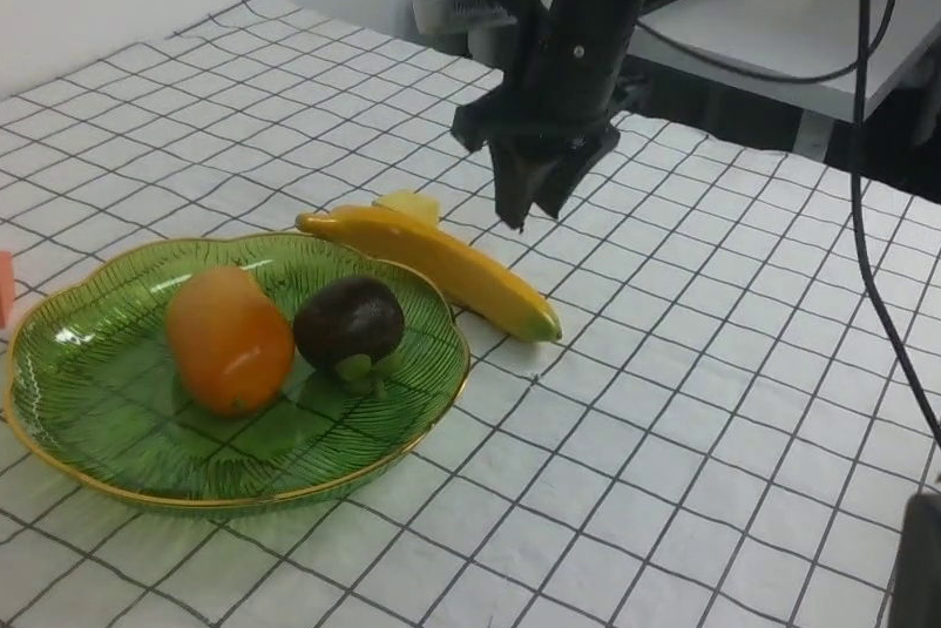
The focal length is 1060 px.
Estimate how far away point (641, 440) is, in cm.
65.4
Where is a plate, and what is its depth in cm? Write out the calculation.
Position in the image: (106, 418)
Edge pixels: (6, 387), (469, 360)
Size in the image = sqrt((469 - 6)^2 + (387 - 360)^2) = 464 px
Real size: about 25.3 cm
Distance from the camera = focal length * real size / size in the image = 1060 * 25.3 / 464 = 57.8 cm
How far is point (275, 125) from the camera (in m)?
0.96
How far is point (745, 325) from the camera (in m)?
0.77
